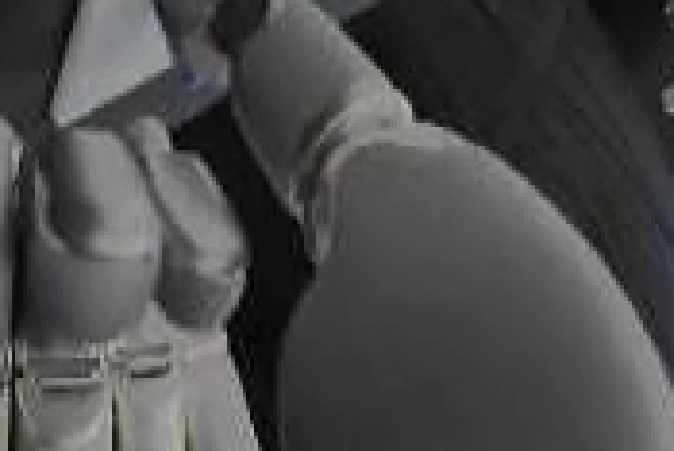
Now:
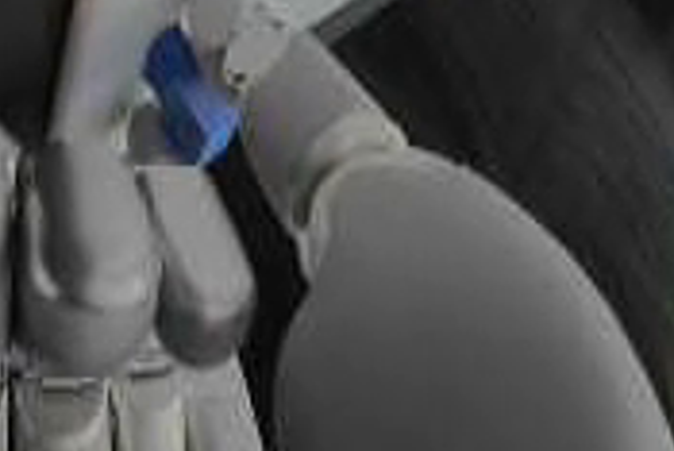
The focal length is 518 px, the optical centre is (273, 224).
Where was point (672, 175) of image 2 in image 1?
[644, 198]
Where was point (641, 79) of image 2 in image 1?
[614, 104]
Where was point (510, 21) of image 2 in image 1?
[484, 44]
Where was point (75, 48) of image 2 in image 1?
out of view
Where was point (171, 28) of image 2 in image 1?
out of view
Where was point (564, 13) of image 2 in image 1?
[538, 39]
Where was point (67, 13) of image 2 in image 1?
out of view
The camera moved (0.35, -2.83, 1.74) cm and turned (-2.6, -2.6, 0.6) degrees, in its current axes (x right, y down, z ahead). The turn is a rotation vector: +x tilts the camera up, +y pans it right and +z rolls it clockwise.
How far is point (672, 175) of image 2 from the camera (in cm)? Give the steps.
Same point in image 1: (644, 198)
Lens distortion: too large to triangulate
Depth ≈ 164.1 cm
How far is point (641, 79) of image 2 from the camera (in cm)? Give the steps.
Same point in image 1: (614, 104)
Lens distortion: too large to triangulate
Depth ≈ 183.1 cm
